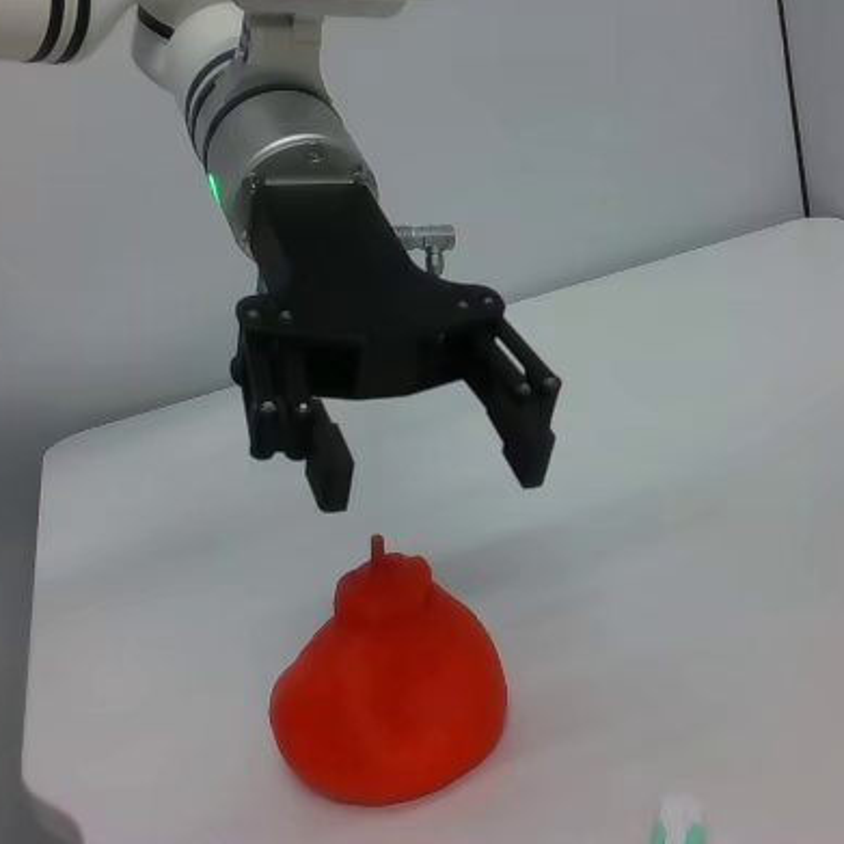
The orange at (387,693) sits 44.5 centimeters from the camera.
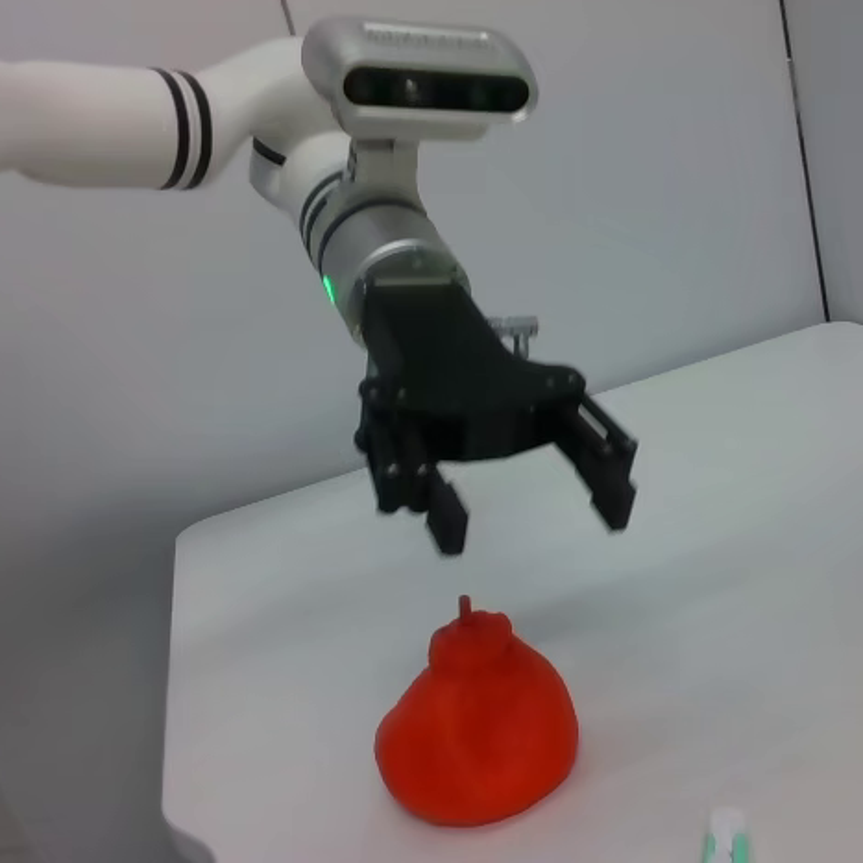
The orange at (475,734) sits 44.5 centimeters from the camera.
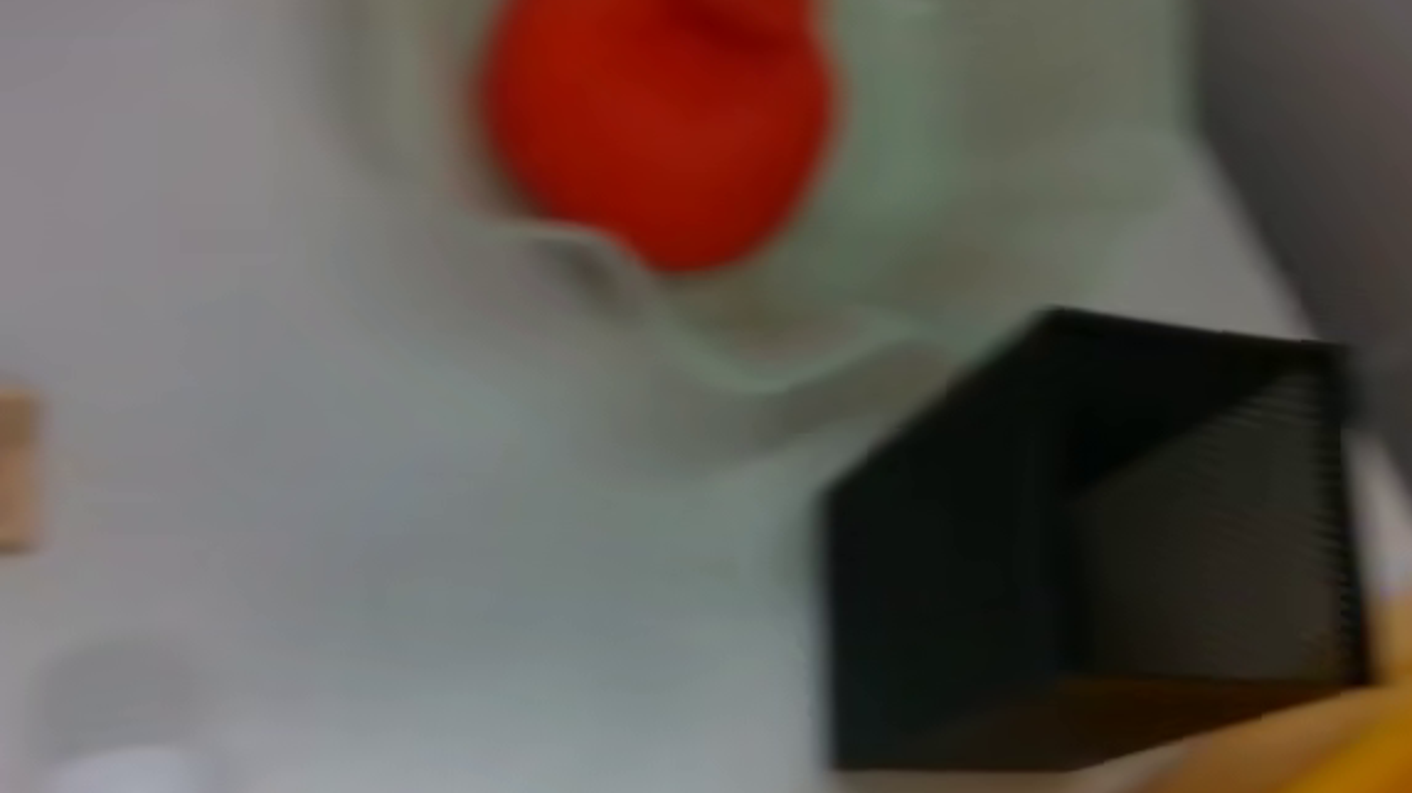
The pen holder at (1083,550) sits 39.0 centimeters from the camera.
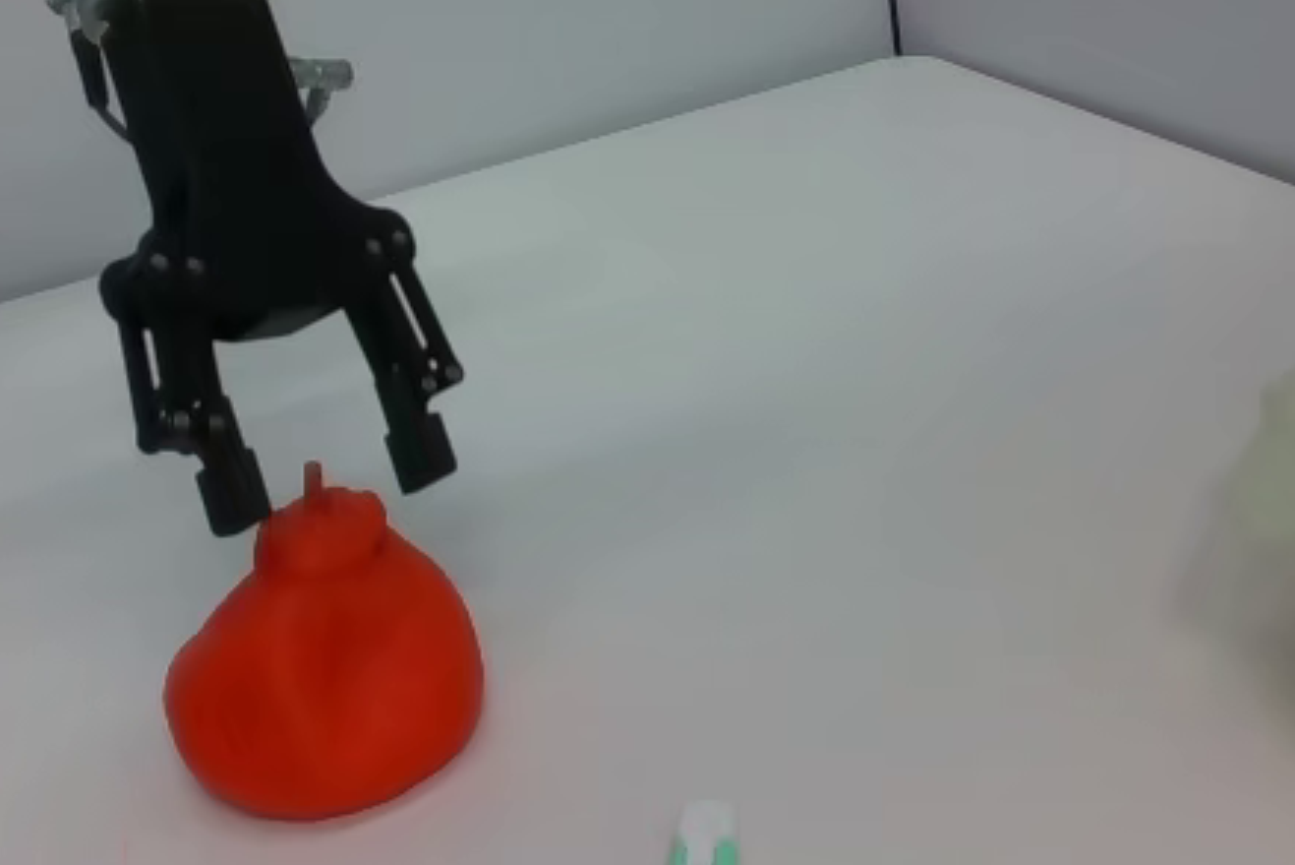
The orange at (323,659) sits 45.8 centimeters from the camera.
